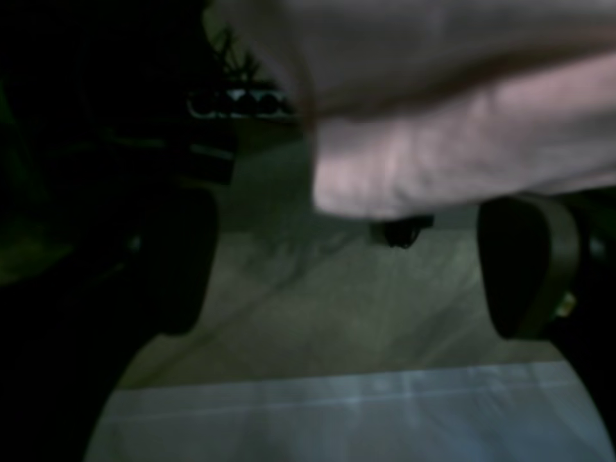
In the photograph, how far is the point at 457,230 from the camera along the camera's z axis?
1019 millimetres

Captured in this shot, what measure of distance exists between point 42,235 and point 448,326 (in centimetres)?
124.2

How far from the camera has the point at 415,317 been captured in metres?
1.196

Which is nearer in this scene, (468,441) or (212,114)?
(212,114)

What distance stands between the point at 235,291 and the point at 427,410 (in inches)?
34.12

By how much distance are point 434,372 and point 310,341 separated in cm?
58.3

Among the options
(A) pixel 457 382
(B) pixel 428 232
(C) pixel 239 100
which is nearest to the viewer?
(C) pixel 239 100

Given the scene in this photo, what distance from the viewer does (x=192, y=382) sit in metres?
1.294

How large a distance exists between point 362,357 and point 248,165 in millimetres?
823

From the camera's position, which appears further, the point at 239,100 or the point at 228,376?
the point at 228,376

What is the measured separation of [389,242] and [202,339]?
0.692 m

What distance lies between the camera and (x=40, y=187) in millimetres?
842

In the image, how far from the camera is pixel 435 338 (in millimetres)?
1258

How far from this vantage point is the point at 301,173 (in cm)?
90.5

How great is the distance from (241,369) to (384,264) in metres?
0.648

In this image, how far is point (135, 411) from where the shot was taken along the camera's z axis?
1287mm

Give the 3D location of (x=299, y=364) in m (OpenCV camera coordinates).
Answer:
(-0.026, 0.488, 1.280)

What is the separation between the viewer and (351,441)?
1.208 meters

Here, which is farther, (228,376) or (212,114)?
(228,376)

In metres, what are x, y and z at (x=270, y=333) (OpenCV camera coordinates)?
(-0.122, 0.346, 1.193)

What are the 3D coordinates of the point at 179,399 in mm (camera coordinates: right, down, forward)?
(-457, 610, 1317)

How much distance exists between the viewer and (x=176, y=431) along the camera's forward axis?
4.066 feet

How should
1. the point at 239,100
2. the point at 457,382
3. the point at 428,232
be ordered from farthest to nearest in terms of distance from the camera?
the point at 457,382, the point at 428,232, the point at 239,100
